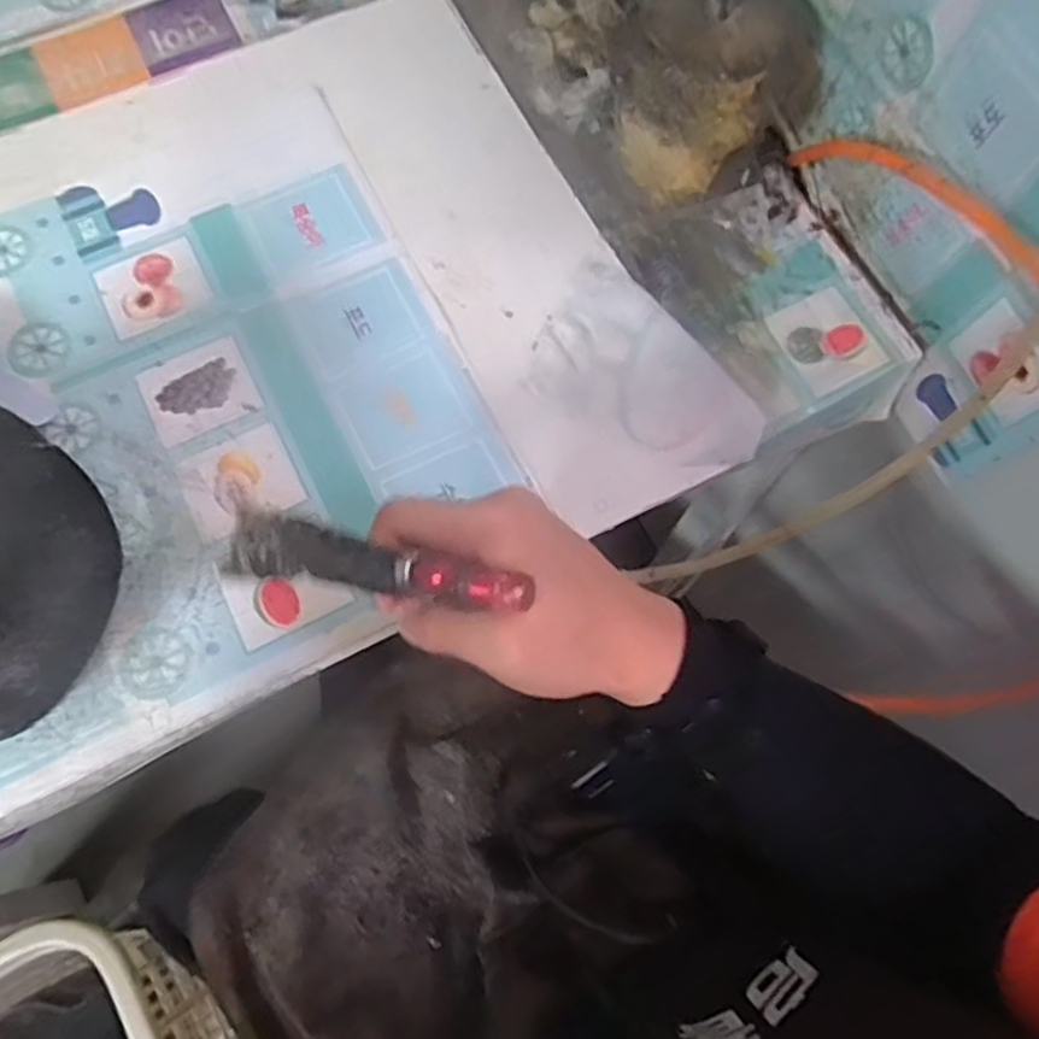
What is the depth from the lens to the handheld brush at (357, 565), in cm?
30.4
